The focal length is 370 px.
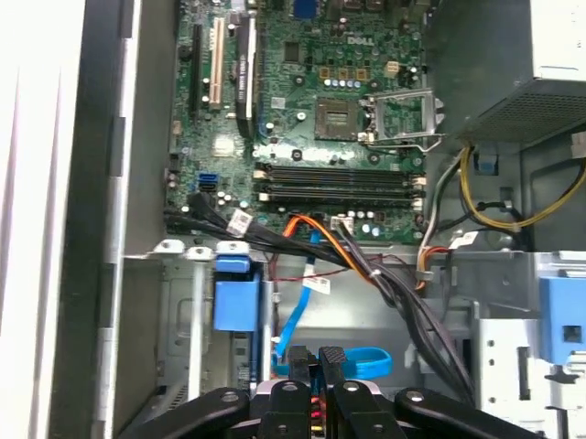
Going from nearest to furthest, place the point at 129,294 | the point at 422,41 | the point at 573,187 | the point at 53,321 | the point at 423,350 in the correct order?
the point at 423,350 < the point at 129,294 < the point at 573,187 < the point at 53,321 < the point at 422,41

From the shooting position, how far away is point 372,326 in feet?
1.164

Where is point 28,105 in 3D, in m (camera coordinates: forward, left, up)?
(0.357, 0.261, 0.118)

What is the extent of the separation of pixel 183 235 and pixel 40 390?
0.195m

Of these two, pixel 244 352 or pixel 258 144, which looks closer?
pixel 244 352

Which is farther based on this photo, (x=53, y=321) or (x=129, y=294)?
(x=53, y=321)

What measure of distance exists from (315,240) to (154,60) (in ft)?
0.612

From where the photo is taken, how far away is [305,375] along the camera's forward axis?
0.134 m

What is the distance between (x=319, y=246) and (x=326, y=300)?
0.271 ft

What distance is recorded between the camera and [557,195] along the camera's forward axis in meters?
0.321

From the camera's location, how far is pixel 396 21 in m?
0.368

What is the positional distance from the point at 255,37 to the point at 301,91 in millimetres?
82

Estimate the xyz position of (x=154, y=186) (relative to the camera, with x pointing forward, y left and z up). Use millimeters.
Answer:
(292, 110, 30)

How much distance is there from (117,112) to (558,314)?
0.841 feet

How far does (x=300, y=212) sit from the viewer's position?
0.334 meters

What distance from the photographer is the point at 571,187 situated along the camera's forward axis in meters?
0.294

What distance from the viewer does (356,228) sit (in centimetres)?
34.0

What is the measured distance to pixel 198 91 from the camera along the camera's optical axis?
1.118 ft

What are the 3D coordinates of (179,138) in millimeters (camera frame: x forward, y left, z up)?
(343, 105, 81)

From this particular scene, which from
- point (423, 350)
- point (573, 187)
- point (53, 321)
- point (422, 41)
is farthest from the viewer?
point (422, 41)

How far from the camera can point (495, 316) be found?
23.3 cm

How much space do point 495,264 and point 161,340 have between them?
28.7 cm

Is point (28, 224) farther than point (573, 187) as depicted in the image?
Yes
